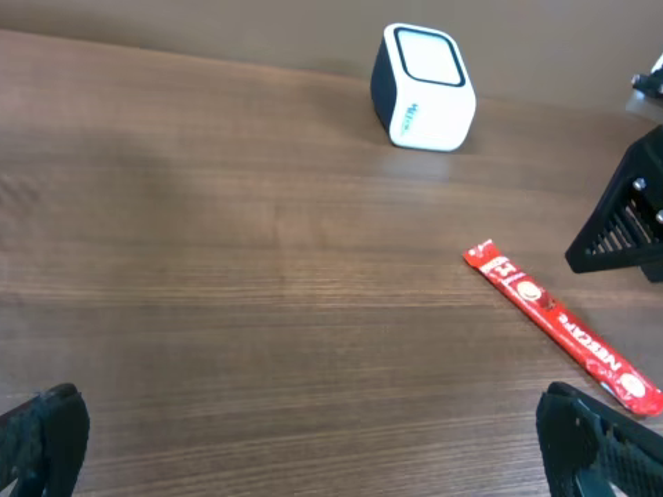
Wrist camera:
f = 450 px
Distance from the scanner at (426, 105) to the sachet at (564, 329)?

~0.246 m

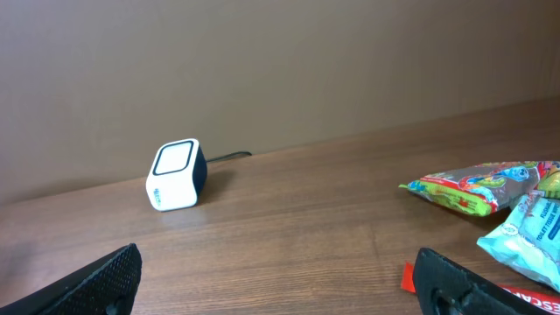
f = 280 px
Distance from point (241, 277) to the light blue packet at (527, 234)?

~0.292 m

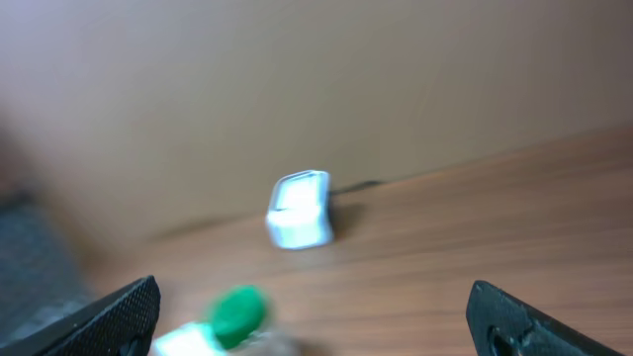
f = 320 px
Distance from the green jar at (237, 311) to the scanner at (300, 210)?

~0.236 m

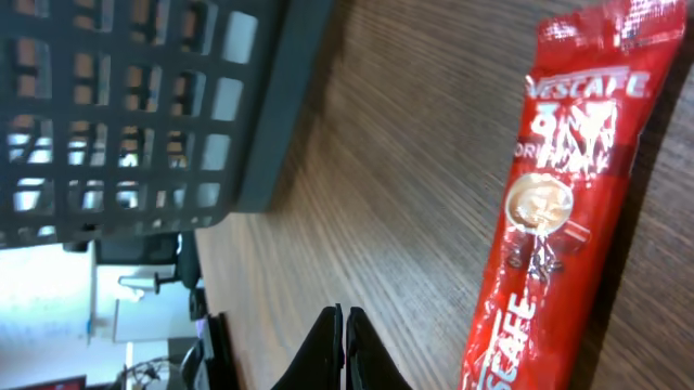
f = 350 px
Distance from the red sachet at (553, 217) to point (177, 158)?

~0.208 m

